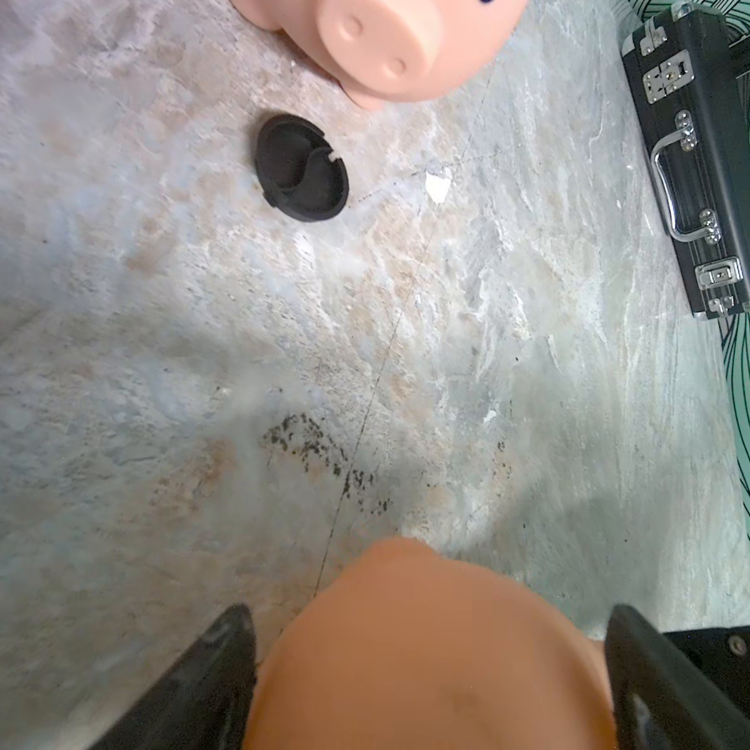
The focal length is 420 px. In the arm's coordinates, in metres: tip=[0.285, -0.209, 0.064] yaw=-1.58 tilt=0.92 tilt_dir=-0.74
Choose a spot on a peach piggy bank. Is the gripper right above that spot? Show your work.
Peach piggy bank: pixel (401, 50)
Going straight down, the gripper lands at: (306, 570)
Gap right in the image ~ 0.000 m
Gap up in the image ~ 0.148 m
Image right, in the arm's axes = (cos(yaw), sin(yaw)) = (cos(-1.58), sin(-1.58)) = (-0.009, -1.000)
Image up, in the arm's axes = (-sin(yaw), cos(yaw)) = (1.000, -0.009)
Move = gap right * image right + gap up * image up = 0.000 * (-0.009, -1.000) + 0.148 * (1.000, -0.009) = (0.148, -0.001) m
New position = tip + move = (0.285, -0.209) + (0.148, -0.001) = (0.433, -0.210) m
Length of the move = sqrt(0.148**2 + (-0.001)**2) = 0.148 m
Lined up (within 0.02 m)? 0.148 >= 0.02, so no
